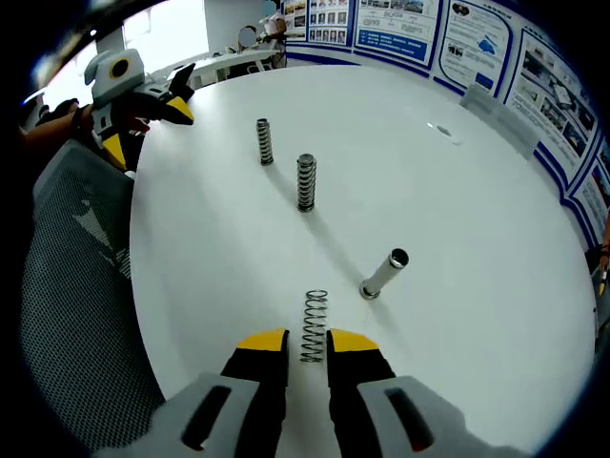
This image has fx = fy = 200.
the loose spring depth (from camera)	13.1 centimeters
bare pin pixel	(384,272)
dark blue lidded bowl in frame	nope
